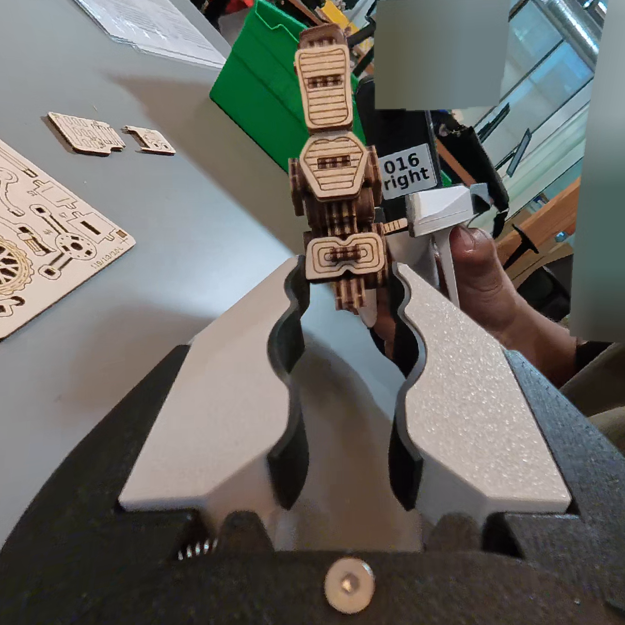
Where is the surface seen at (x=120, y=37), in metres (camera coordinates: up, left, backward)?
(0.241, 0.163, -0.378)

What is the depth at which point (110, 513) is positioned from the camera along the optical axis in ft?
0.22

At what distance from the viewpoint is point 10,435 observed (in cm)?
14.1

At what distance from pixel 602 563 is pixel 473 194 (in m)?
0.18

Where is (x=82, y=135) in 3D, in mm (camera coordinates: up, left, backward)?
(103, 130, -254)

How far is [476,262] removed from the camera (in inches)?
9.07

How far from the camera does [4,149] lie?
8.25 inches

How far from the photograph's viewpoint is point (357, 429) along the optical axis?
0.833 ft

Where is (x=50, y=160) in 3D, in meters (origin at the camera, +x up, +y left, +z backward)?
(0.079, 0.132, -0.229)

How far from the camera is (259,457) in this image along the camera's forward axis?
0.07m

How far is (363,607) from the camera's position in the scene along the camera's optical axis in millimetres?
51

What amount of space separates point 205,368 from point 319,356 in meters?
0.19

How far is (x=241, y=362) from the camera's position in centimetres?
9.2

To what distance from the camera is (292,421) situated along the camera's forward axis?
0.08 m

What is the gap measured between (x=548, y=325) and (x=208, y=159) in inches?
12.28
